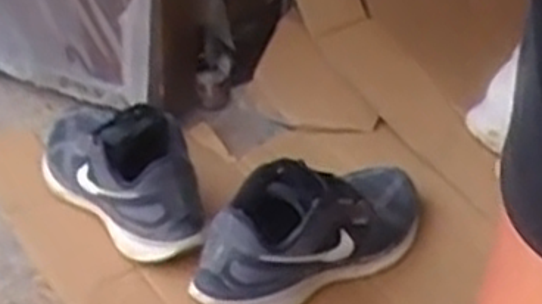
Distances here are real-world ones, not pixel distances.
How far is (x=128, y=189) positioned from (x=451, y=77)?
0.650 metres

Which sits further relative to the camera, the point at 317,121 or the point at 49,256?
the point at 317,121

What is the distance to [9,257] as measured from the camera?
1068 mm

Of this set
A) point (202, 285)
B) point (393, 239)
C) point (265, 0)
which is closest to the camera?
point (202, 285)

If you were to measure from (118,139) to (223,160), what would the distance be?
21.7 cm

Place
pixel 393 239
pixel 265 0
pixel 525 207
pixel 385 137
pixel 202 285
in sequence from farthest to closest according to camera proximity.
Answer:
pixel 265 0, pixel 385 137, pixel 393 239, pixel 202 285, pixel 525 207

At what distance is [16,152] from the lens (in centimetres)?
121.2

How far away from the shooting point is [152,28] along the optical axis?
121.6 centimetres

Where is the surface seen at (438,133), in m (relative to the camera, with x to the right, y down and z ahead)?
(0.236, -0.026, 1.379)

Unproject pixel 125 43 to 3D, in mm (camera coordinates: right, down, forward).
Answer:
(-181, -136, 1238)

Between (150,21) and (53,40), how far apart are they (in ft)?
0.606

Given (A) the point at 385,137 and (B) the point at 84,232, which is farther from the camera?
(A) the point at 385,137

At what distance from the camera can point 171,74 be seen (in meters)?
1.278

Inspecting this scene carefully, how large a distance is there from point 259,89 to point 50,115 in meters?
0.317

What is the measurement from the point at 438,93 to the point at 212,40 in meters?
0.328

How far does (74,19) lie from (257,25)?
0.801 feet

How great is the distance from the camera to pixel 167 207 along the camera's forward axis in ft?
3.246

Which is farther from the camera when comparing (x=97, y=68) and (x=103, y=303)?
(x=97, y=68)

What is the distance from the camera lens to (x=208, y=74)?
1.373 m

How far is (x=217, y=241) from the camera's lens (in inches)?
36.25

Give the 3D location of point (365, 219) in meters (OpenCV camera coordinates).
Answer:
(0.096, 0.068, 0.991)

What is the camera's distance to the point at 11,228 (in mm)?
1102

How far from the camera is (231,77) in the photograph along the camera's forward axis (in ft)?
4.561
